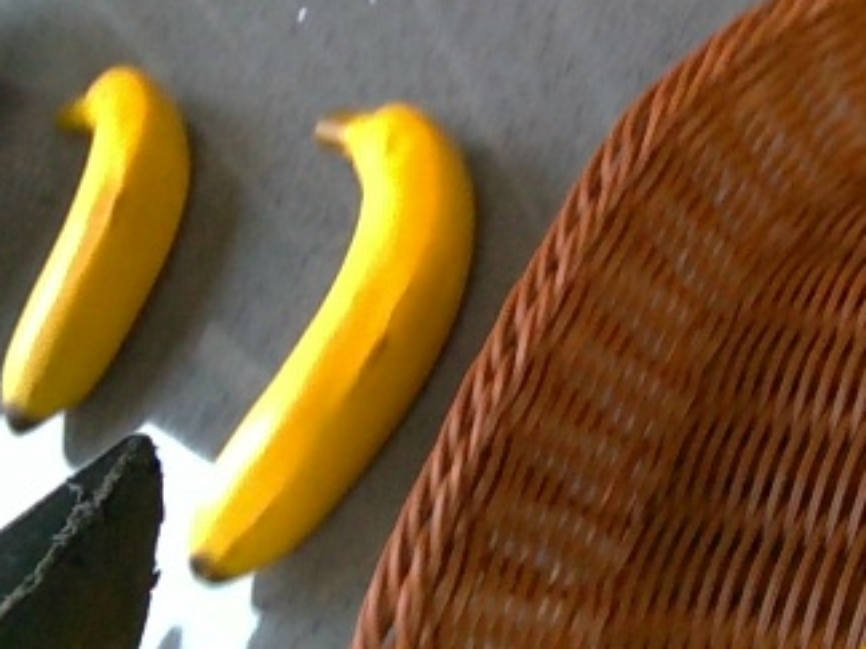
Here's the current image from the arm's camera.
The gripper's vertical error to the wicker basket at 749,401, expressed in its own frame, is 12.9 cm down.
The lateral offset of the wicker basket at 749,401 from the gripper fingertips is 6.0 cm to the right.
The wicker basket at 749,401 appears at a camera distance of 31.2 cm.
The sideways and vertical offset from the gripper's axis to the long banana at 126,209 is 16.4 cm to the left and 13.3 cm down.
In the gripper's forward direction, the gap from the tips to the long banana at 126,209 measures 29.4 cm.
